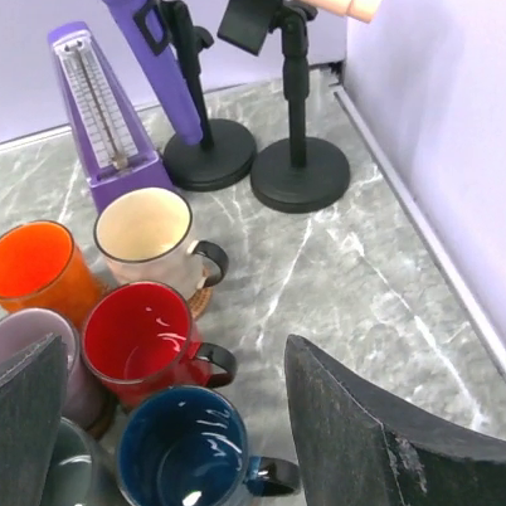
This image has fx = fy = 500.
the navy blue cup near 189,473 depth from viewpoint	38.3 centimetres
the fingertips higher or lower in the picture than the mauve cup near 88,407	Higher
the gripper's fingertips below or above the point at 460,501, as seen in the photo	Above
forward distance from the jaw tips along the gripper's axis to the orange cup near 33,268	24.8 centimetres
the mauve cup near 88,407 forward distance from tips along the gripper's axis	9.9 centimetres
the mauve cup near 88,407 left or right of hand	Left
